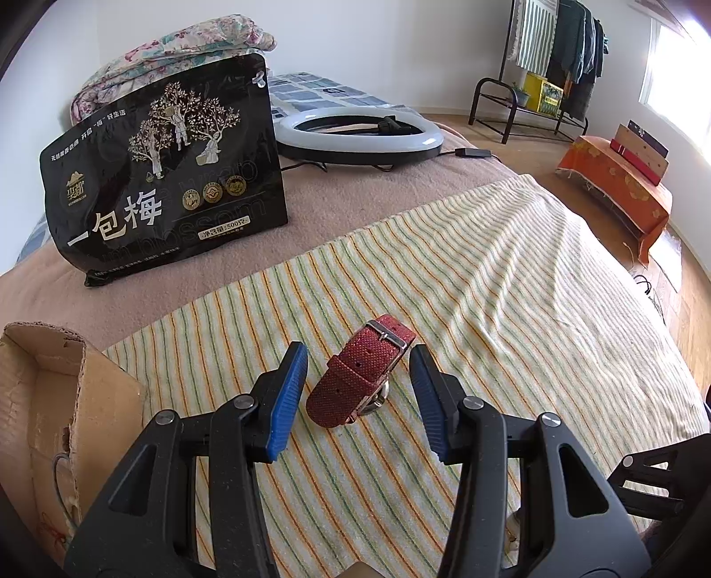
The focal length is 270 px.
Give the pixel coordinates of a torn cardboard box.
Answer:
[49,400]

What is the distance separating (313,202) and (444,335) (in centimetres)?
17.7

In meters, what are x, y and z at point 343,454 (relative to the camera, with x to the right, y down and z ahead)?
(-0.006, 0.090, 0.121)

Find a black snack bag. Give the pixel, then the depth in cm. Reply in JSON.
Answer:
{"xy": [165, 178], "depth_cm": 16.8}

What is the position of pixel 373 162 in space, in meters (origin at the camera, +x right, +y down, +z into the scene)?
(0.020, -0.135, 0.294)

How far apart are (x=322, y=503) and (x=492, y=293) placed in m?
0.18

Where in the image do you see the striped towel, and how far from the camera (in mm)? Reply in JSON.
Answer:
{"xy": [511, 285], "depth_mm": 199}

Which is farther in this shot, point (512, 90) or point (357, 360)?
point (512, 90)

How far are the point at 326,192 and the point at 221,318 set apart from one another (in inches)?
6.61

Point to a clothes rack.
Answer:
[547,67]

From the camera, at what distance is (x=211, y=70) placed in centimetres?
13.7

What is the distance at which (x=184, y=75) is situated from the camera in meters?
0.13

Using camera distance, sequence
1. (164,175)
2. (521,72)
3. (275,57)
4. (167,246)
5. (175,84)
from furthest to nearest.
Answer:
(521,72), (275,57), (167,246), (164,175), (175,84)

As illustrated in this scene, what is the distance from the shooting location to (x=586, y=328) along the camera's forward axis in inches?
6.80

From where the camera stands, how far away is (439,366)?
0.16m

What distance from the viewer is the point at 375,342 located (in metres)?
0.11

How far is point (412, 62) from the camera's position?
126.7 cm

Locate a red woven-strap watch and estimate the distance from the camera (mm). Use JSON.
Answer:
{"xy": [361, 375], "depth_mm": 100}

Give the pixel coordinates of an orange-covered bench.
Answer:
(622, 187)

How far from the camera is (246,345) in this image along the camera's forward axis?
15.8 cm

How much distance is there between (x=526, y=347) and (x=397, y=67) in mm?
1736

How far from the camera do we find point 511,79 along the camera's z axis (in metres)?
1.32

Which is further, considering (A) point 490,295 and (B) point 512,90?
(B) point 512,90
